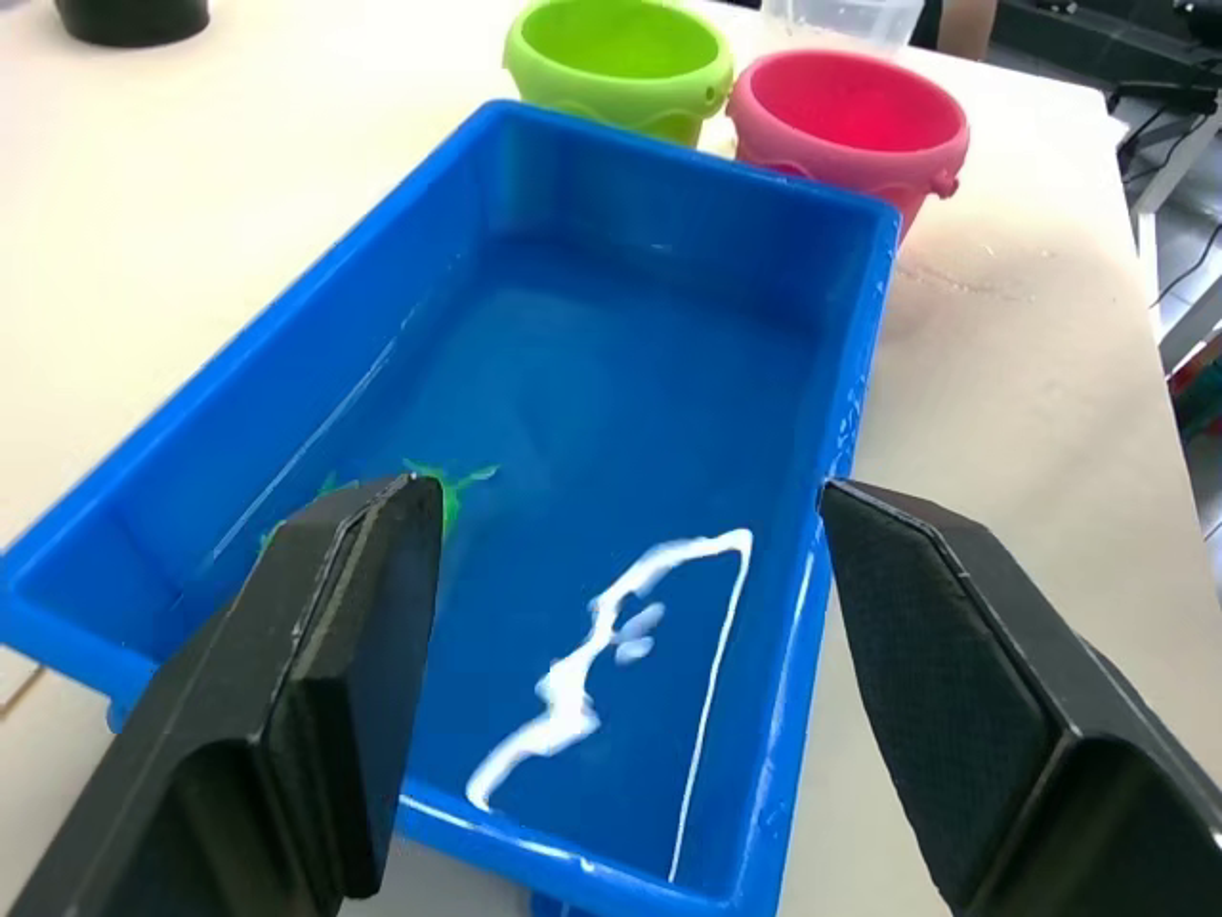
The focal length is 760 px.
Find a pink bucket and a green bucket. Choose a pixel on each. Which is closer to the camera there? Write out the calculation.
Pink bucket: pixel (854, 123), depth ≈ 39.3 cm
Green bucket: pixel (608, 81), depth ≈ 32.7 cm
Depths: 32.7 < 39.3
Closer: green bucket
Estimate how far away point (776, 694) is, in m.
0.163
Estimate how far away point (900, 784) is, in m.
0.077
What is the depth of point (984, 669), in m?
0.063
